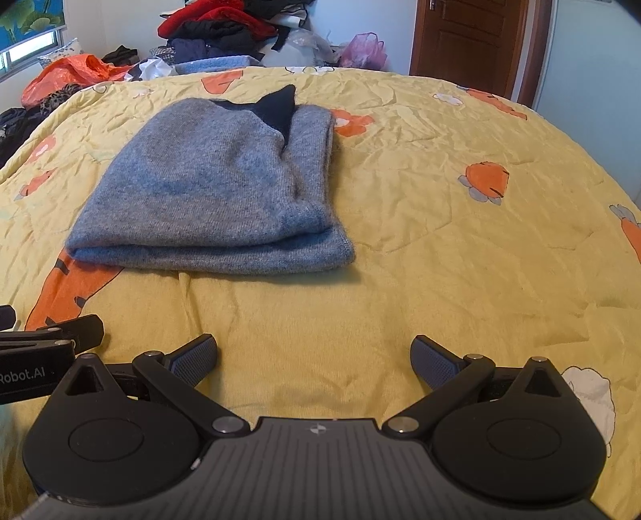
> quick q: the spot at <216, 249> under 31 cm from the cam?
Yep
> quick q: the spot at <240, 49> under 60 cm from the cam?
Nope
> quick q: the spot at <418, 268> under 13 cm from the cam?
Nope
> quick q: the spot at <348, 165> under 50 cm from the cam?
Yep
> quick q: the spot at <317, 18> under 300 cm from the cam?
Yep
> quick q: the spot at <375, 307> under 26 cm from the cam?
Yep
> How far back from the lens is the spot at <210, 234>? Answer in cm.
17.0 cm
> Measure how far the spot at <240, 49> and the spot at <317, 18> are from each other. Answer in cm.
87.0 cm
